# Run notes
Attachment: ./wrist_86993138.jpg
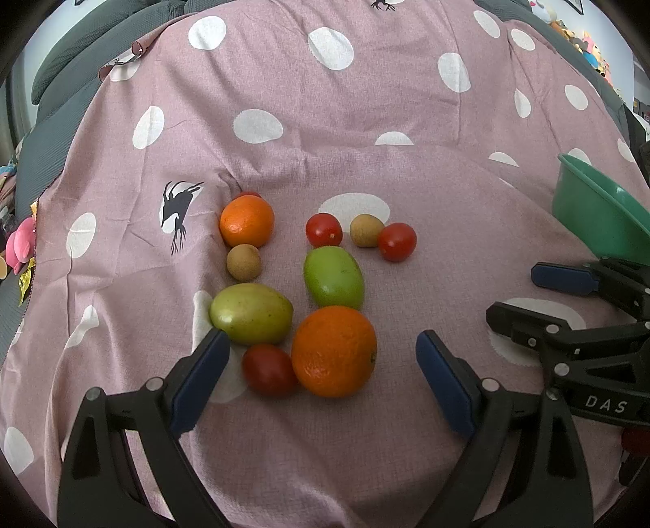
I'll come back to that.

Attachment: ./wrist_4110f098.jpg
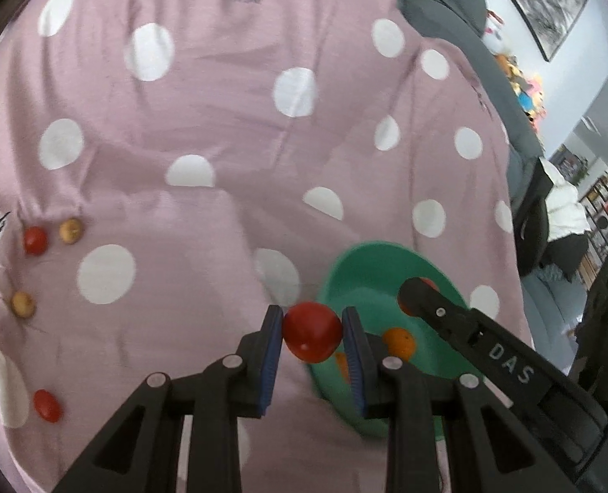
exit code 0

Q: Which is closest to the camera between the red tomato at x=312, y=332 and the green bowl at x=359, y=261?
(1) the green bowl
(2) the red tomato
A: 2
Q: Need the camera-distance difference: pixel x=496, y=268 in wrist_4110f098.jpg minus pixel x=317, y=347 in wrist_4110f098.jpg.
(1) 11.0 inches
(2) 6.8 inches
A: 1
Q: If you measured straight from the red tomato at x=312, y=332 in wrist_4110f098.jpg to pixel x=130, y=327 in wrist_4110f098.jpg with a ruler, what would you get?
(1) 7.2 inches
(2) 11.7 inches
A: 1
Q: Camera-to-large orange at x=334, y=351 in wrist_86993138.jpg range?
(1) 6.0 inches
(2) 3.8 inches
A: 2
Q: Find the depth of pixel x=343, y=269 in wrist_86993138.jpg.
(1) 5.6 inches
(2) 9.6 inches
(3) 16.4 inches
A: 1
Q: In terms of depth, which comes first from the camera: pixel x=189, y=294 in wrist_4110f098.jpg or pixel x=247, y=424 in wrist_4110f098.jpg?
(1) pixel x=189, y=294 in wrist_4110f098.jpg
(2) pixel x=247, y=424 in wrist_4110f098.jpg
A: 2
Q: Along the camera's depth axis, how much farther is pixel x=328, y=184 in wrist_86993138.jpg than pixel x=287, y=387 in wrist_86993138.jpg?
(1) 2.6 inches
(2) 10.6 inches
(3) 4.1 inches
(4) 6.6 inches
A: 4
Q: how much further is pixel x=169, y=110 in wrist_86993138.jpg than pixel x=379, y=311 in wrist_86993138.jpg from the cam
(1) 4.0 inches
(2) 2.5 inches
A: 1
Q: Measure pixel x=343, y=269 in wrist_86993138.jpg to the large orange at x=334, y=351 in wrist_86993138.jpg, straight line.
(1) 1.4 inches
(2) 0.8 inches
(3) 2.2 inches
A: 3
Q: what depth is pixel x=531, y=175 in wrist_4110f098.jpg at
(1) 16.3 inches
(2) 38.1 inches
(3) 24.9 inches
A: 3
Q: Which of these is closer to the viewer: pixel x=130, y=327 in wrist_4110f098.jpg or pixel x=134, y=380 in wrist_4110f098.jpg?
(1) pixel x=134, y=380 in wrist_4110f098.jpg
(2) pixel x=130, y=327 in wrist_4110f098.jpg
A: 1
